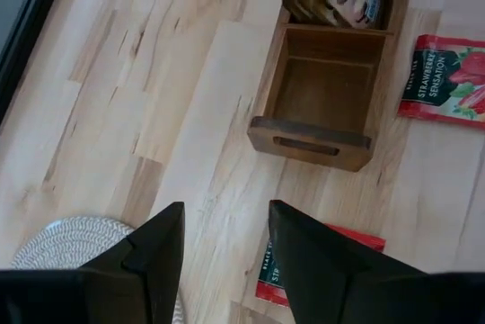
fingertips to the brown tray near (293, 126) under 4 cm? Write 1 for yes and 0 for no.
0
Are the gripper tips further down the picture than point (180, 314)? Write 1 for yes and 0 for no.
0
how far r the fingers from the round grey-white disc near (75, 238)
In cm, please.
20.9 cm
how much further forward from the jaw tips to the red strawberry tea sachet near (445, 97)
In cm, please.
11.2 cm
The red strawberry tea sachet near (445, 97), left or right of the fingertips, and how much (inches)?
right by 6.4 in
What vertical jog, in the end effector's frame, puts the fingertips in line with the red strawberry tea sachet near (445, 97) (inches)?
up by 1.2 in
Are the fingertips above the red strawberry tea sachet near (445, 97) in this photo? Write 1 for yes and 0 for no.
0
